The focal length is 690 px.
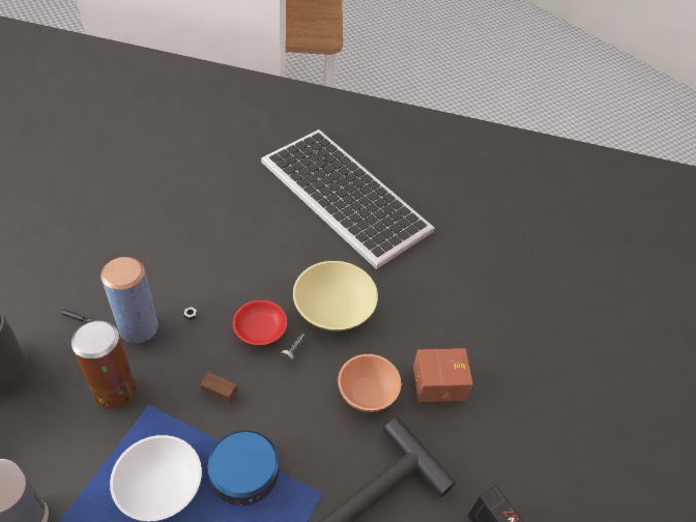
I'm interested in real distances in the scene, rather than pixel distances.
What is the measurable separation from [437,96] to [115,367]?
204.0 cm

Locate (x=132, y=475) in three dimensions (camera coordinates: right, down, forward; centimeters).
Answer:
(-26.2, 26.1, 85.0)

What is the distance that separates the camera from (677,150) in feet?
8.347

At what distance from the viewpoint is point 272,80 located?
4.499 ft

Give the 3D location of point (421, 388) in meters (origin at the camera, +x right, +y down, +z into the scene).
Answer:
(0.098, 0.172, 0.929)

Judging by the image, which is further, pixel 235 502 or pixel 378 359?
pixel 378 359

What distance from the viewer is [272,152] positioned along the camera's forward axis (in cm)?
122.0

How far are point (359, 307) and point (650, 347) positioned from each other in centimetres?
44.6

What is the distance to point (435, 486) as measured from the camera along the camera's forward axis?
33.64 inches

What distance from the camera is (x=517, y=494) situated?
0.876 meters

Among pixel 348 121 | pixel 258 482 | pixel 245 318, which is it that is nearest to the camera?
pixel 258 482

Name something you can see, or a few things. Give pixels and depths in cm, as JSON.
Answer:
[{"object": "bottle", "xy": [1, 490], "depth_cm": 71.5}, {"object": "block", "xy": [219, 387], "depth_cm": 91.9}, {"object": "box", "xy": [442, 375], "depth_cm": 92.5}]

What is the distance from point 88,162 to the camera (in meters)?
1.191

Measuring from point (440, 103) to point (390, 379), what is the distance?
1851mm

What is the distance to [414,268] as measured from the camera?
1.097 metres

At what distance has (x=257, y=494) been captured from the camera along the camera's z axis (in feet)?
2.702

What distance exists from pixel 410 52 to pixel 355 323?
2046 mm

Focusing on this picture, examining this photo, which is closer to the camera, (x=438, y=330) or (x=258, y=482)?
(x=258, y=482)
